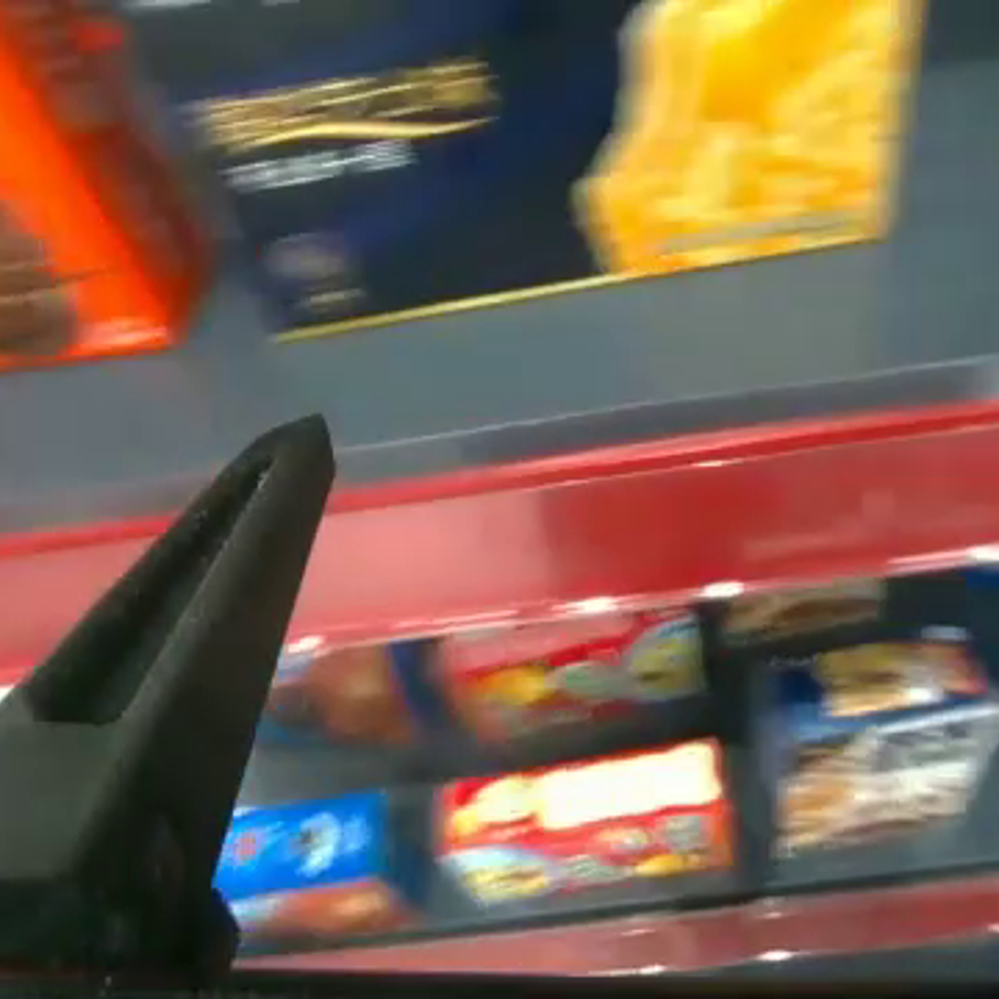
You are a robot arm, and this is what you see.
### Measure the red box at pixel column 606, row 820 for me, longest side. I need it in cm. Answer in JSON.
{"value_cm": 14.6}

